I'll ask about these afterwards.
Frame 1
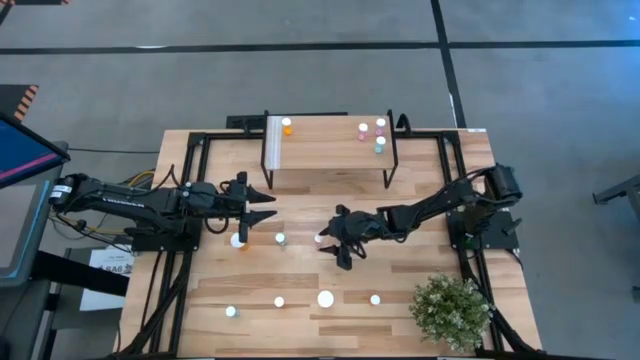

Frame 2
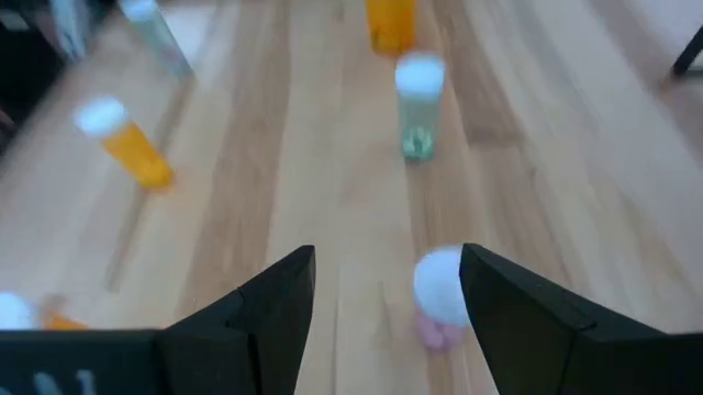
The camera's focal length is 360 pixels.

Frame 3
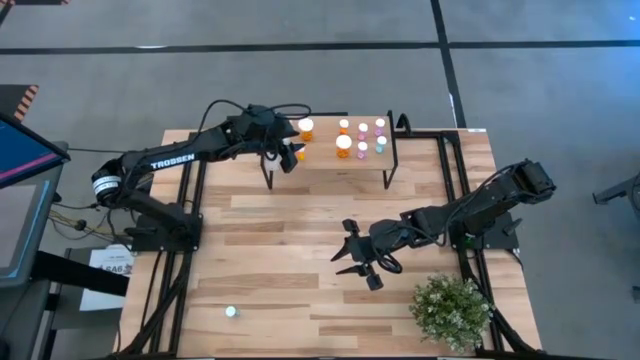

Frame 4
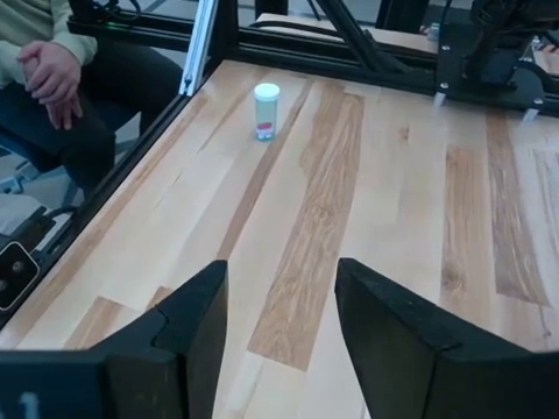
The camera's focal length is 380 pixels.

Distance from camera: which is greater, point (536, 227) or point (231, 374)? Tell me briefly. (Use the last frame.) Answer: Farther: point (536, 227)
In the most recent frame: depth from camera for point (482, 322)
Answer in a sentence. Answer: The depth is 307 mm.
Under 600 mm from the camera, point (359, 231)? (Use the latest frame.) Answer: yes
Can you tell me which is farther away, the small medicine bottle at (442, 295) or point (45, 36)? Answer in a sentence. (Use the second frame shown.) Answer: That would be point (45, 36).
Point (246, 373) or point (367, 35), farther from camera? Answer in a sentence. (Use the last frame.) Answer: Point (367, 35) is deeper.
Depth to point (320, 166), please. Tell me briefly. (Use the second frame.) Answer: Approximately 247 mm.
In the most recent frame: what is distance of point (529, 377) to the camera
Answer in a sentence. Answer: I'd estimate 43 mm.
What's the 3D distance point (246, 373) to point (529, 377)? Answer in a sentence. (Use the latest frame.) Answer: It's about 252 mm.
